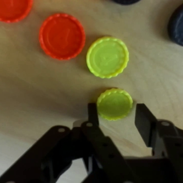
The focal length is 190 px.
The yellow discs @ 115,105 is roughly 32 millimetres across.
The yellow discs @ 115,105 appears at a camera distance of 165 millimetres.
